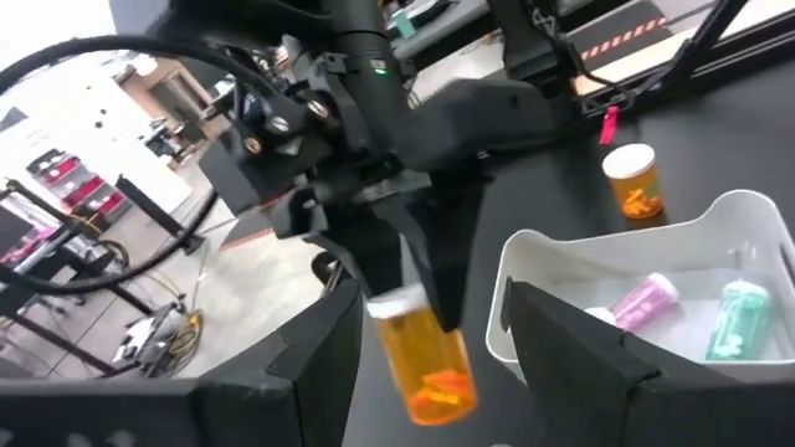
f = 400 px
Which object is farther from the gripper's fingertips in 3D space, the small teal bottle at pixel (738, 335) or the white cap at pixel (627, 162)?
the white cap
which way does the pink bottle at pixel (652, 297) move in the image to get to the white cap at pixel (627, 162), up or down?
up
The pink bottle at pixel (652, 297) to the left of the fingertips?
no
